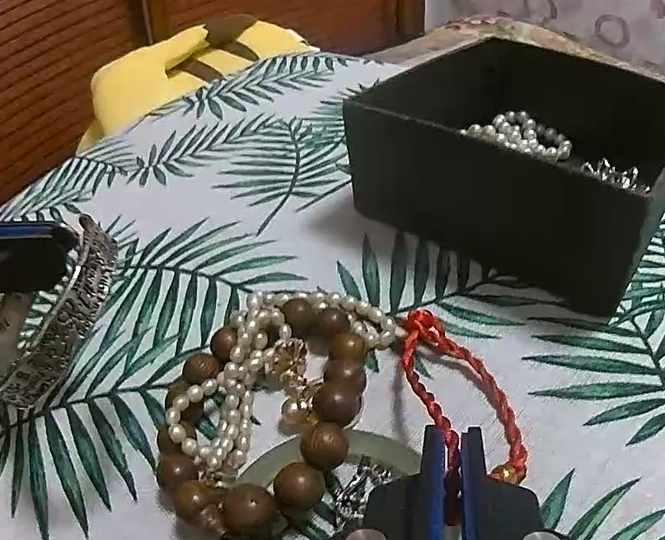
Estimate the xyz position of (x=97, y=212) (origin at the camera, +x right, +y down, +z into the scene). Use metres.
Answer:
(-0.144, -0.036, 0.284)

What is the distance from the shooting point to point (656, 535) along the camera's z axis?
107 mm

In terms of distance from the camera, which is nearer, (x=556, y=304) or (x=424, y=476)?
(x=424, y=476)

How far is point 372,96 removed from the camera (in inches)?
8.35

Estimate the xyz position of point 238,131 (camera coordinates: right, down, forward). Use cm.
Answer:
(-6.6, -9.3, 33.2)

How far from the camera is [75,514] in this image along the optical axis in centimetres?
14.4

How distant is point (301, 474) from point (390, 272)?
10.2 cm

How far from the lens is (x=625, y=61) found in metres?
1.674

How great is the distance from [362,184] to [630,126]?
0.146 m

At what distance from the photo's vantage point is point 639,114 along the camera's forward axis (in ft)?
0.721

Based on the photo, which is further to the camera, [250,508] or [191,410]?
[191,410]

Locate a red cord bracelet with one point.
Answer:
(439, 371)

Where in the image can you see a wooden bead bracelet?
[257,496]

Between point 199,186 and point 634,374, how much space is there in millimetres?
239

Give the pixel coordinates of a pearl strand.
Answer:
(224,396)

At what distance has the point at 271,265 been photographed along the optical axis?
0.720 ft

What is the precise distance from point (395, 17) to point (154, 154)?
3.911ft

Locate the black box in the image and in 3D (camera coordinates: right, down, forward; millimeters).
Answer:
[513,208], at (63, -23, 172)

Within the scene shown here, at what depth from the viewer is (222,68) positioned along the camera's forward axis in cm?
67.3

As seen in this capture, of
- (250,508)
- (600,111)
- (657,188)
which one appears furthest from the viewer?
(600,111)

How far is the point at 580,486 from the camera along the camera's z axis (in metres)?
0.125
